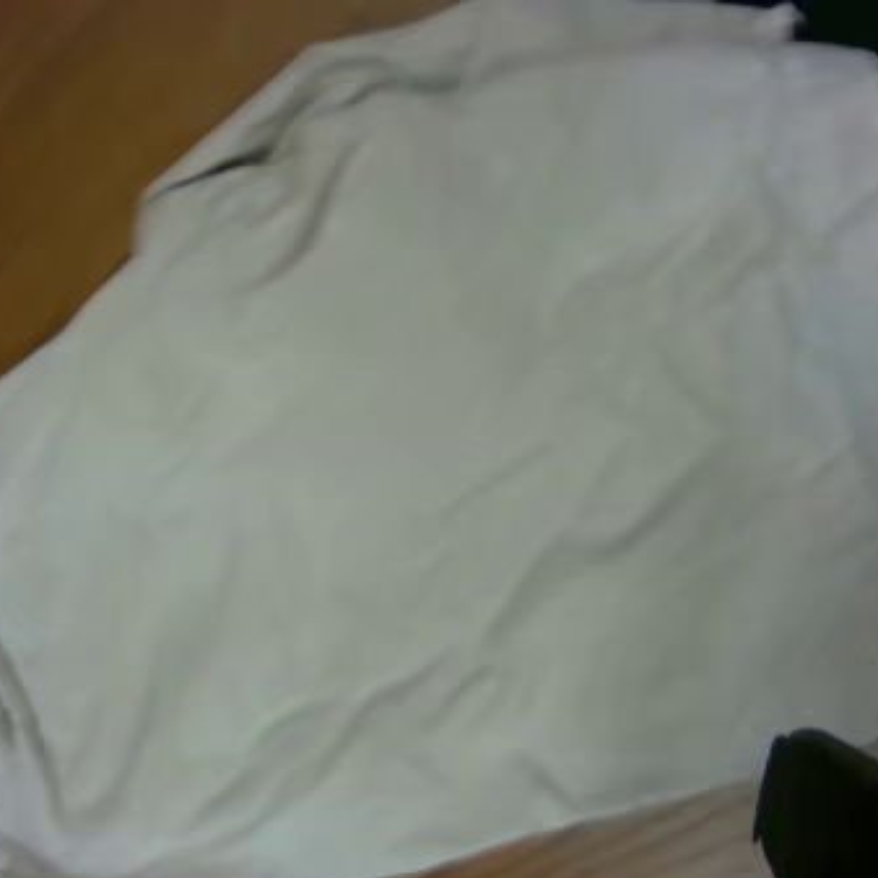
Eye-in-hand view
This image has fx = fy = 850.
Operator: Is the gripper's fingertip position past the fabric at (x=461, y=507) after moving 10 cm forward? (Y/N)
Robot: N.
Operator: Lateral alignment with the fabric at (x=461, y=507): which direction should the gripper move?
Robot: Right.
